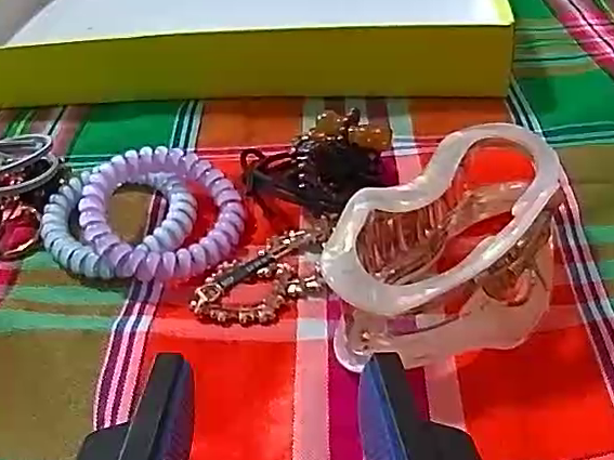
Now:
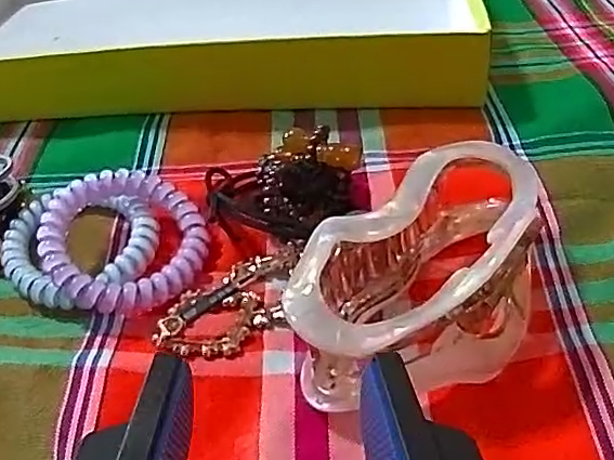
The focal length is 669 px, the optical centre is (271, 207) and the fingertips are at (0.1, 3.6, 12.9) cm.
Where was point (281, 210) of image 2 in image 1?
[314, 186]
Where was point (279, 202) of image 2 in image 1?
[313, 180]
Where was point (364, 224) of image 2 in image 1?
[396, 195]
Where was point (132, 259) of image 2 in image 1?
[171, 231]
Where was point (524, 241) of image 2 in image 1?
[547, 212]
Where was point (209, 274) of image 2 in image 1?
[245, 246]
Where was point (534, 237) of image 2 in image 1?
[556, 212]
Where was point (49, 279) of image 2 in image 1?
[90, 249]
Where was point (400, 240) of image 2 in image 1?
[429, 214]
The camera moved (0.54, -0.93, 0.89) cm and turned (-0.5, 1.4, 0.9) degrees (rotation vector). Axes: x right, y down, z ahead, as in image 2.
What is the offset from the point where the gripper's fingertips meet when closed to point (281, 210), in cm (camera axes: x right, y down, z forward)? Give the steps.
In image 1: (314, 186)
Lens distortion: small
Corrected for the turn = (314, 186) rotated by (0.5, -1.4, -0.9) degrees = (297, 180)
Parallax in y = 180 - 210 = -30 px
Pixels from centre = 180 - 207 = -27 px
Depth = (focal length * move down - pixels from centre * move ahead) / parallax = (669 * (-0.93) - (-27) * 0.89) / (-30) = (-622.17 - (-24.03)) / (-30) = -598.14 / (-30) = 19.9 cm
Right of the camera = (x - centre x) * depth / focal length = (281 - 271) * 19.9 / 669 = 0.3 cm
Down from the camera = (y - centre y) * depth / focal length = (210 - 207) * 19.9 / 669 = 0.1 cm
Offset = (right, down, depth) - fingertips = (0.3, 0.1, 19.9) - (0.1, 3.6, 12.9) = (0.2, -3.5, 7.0) cm
Is that point where the fingertips would close? no
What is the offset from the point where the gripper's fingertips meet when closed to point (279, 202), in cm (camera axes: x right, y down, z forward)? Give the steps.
In image 1: (313, 180)
Lens distortion: small
Corrected for the turn = (313, 180) rotated by (0.5, -1.4, -0.9) degrees = (296, 174)
Parallax in y = 174 - 202 = -28 px
Pixels from centre = 174 - 207 = -33 px
Depth = (focal length * move down - pixels from centre * move ahead) / parallax = (669 * (-0.93) - (-33) * 0.89) / (-28) = (-622.17 - (-29.37)) / (-28) = -592.8 / (-28) = 21.2 cm
Right of the camera = (x - centre x) * depth / focal length = (279 - 271) * 21.2 / 669 = 0.3 cm
Down from the camera = (y - centre y) * depth / focal length = (202 - 207) * 21.2 / 669 = -0.2 cm
Offset = (right, down, depth) - fingertips = (0.3, -0.2, 21.2) - (0.1, 3.6, 12.9) = (0.2, -3.8, 8.3) cm
Is that point where the fingertips would close? no
